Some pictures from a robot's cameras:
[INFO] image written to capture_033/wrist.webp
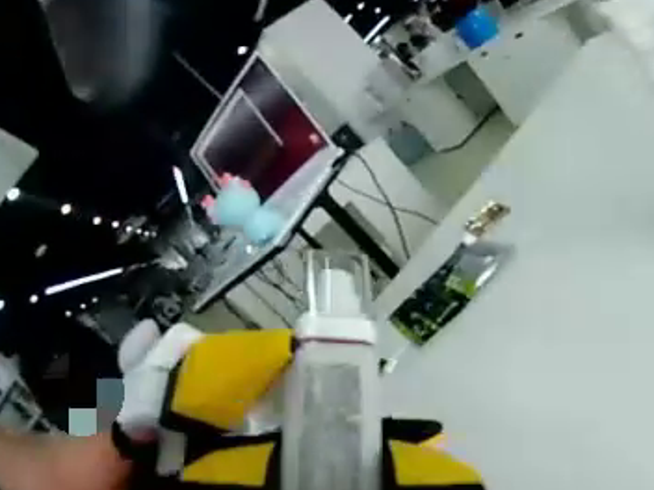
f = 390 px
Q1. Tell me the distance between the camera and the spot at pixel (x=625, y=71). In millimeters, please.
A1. The photo places the spot at pixel (x=625, y=71) at a depth of 495 mm.

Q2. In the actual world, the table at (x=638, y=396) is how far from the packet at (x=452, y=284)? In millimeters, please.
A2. The straight-line distance between the table at (x=638, y=396) and the packet at (x=452, y=284) is 279 mm.

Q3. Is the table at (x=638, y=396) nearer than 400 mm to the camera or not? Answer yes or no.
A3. yes

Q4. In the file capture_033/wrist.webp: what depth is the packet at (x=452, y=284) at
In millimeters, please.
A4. The z-distance from the camera to the packet at (x=452, y=284) is 440 mm.

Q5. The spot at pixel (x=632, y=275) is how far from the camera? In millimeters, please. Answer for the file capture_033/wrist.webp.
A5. The estimated depth of the spot at pixel (x=632, y=275) from the camera is 239 mm.

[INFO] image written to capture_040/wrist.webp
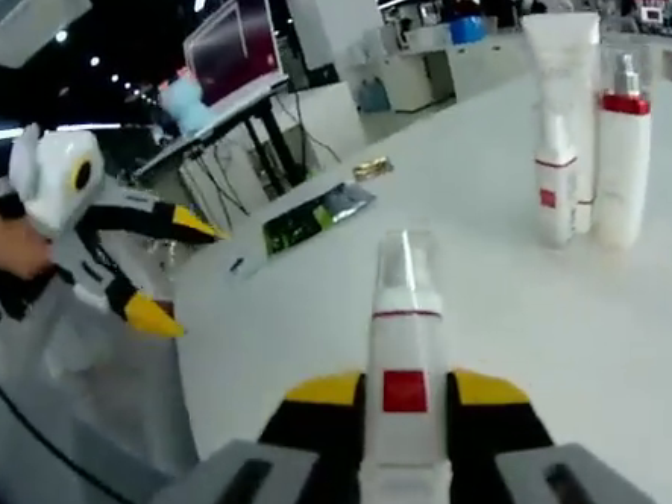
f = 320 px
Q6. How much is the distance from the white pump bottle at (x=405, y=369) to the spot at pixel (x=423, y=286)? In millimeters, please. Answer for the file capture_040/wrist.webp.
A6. A string stretched from the white pump bottle at (x=405, y=369) to the spot at pixel (x=423, y=286) would measure 35 mm.

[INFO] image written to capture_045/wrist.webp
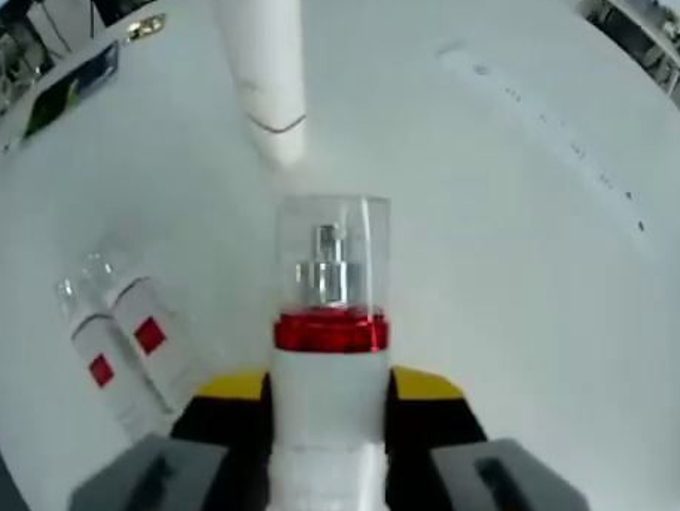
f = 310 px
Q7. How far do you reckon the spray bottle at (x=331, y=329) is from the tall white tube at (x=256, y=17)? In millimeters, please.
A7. Measured point to point, the spray bottle at (x=331, y=329) and the tall white tube at (x=256, y=17) are 126 mm apart.

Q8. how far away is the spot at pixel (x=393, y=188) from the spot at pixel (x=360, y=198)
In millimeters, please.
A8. The spot at pixel (x=360, y=198) and the spot at pixel (x=393, y=188) are 23 mm apart.

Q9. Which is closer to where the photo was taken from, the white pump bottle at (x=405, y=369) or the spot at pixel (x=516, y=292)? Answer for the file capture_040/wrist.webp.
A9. Between the spot at pixel (x=516, y=292) and the white pump bottle at (x=405, y=369), the nearer to the camera turns out to be the white pump bottle at (x=405, y=369).

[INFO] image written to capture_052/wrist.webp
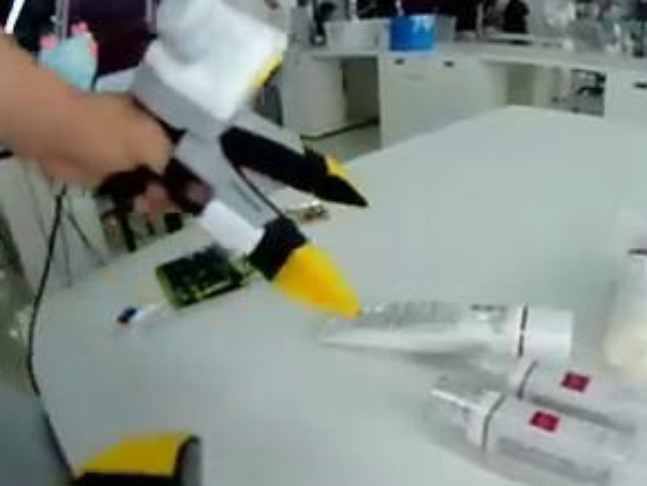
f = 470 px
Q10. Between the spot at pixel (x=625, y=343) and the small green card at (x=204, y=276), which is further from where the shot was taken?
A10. Comparing the spot at pixel (x=625, y=343) and the small green card at (x=204, y=276), the more distant object is the small green card at (x=204, y=276).

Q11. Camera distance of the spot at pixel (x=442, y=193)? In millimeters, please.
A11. From the lens, the spot at pixel (x=442, y=193) is about 601 mm away.

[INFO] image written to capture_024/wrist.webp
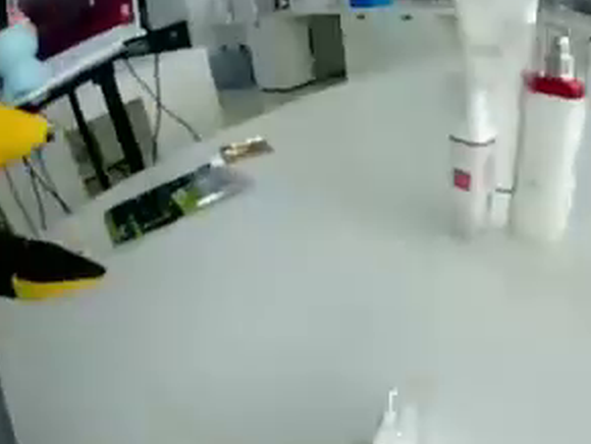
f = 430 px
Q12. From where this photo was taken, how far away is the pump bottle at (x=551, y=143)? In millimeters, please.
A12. The pump bottle at (x=551, y=143) is at a depth of 243 mm.

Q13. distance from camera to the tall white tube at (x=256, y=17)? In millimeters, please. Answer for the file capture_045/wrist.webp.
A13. The tall white tube at (x=256, y=17) is at a depth of 99 mm.

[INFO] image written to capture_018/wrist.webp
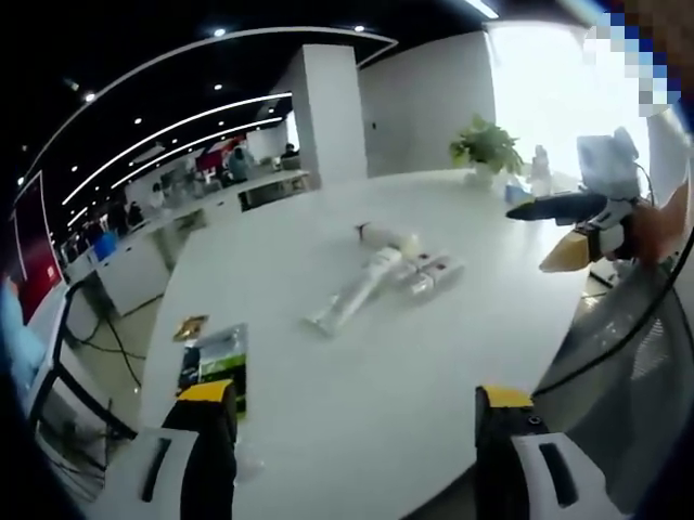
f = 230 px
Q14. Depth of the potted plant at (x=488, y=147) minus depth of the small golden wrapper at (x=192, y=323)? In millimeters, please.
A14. With the small golden wrapper at (x=192, y=323) set to zero depth, the potted plant at (x=488, y=147) sits at 476 mm.

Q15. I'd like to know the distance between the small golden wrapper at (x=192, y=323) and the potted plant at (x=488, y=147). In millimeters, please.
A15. The Euclidean distance from the small golden wrapper at (x=192, y=323) to the potted plant at (x=488, y=147) measures 1235 mm.

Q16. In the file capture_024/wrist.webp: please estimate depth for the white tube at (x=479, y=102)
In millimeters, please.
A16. Measured from the camera, the white tube at (x=479, y=102) is 257 mm away.

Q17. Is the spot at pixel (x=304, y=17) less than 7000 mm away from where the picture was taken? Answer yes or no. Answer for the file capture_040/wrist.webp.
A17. yes

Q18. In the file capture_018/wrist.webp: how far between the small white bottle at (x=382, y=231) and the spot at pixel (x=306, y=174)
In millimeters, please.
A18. The actual distance between the small white bottle at (x=382, y=231) and the spot at pixel (x=306, y=174) is close to 2284 mm.

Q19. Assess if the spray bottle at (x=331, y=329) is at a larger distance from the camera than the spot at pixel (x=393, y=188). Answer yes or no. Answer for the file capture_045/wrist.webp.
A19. no

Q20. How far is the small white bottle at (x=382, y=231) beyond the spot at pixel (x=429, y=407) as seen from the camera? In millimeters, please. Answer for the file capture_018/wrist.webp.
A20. The depth of the small white bottle at (x=382, y=231) exceeds that of the spot at pixel (x=429, y=407) by 261 mm.

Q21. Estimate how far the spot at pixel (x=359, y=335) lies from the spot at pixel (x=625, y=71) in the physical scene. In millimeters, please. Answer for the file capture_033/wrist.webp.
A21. Between the spot at pixel (x=625, y=71) and the spot at pixel (x=359, y=335), the distance is 730 mm.

